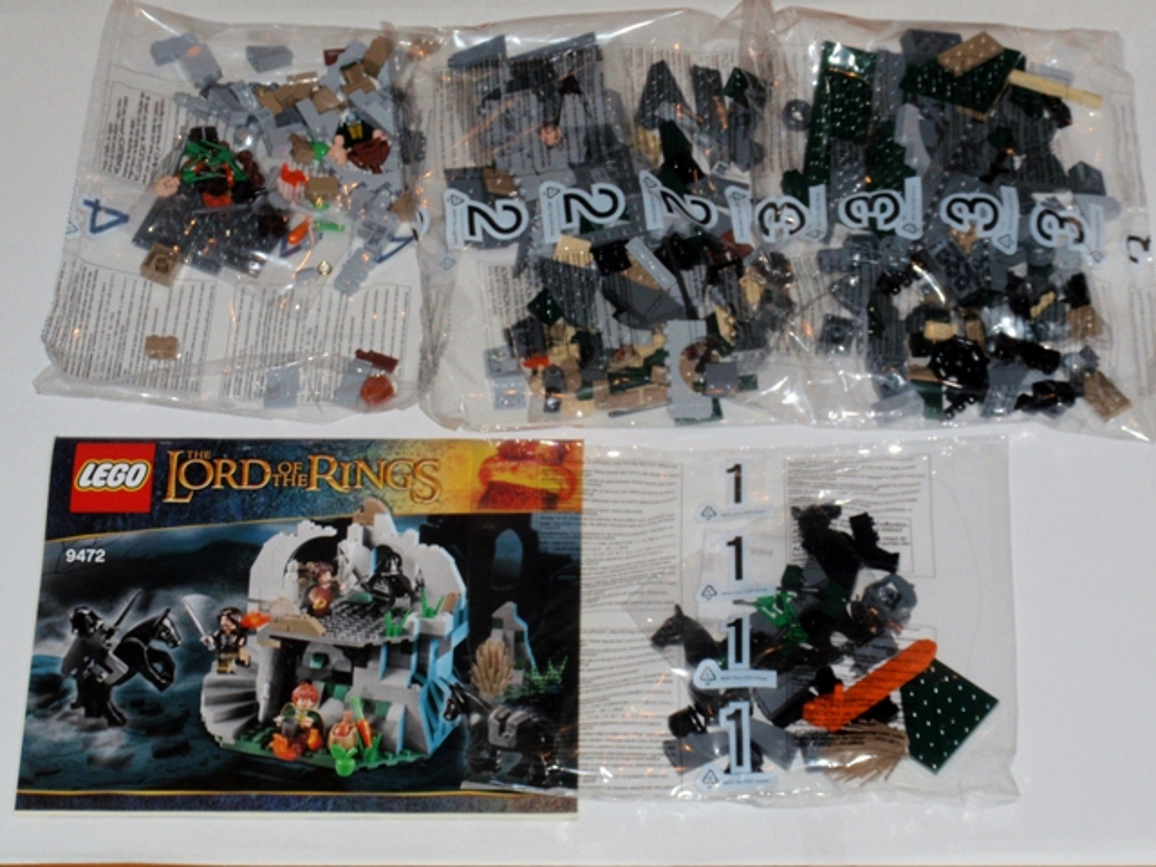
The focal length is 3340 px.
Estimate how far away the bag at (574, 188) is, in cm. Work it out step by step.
Edge pixels: (592, 13), (592, 422)
True size: about 20.7 cm
Apparent size = 422 - 13 = 409 px
Distance from the camera = focal length * true size / apparent size = 3340 * 20.7 / 409 = 169.0 cm
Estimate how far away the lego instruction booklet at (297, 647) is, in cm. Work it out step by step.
Edge pixels: (33, 623), (577, 623)
True size: about 25.7 cm
Apparent size = 577 - 33 = 544 px
Distance from the camera = focal length * true size / apparent size = 3340 * 25.7 / 544 = 157.8 cm
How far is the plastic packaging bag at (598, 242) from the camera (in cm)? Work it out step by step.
Edge pixels: (598, 13), (598, 424)
True size: about 20.8 cm
Apparent size = 424 - 13 = 411 px
Distance from the camera = focal length * true size / apparent size = 3340 * 20.8 / 411 = 169.0 cm
